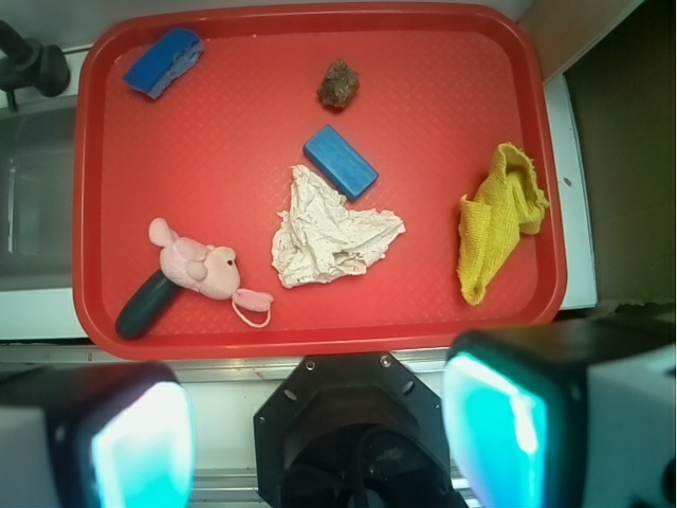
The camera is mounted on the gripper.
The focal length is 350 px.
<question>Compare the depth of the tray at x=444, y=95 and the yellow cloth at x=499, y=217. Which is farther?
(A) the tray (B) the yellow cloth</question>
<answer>(A)</answer>
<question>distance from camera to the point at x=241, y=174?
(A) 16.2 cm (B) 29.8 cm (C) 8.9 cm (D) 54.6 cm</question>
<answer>(B)</answer>
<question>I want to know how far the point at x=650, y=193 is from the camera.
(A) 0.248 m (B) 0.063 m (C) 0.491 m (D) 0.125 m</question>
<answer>(A)</answer>
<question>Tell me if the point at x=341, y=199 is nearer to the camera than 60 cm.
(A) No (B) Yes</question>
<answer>(B)</answer>
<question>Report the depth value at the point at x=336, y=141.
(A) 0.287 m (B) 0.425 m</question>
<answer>(A)</answer>
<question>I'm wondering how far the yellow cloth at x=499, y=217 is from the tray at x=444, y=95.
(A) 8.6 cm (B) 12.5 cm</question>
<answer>(B)</answer>
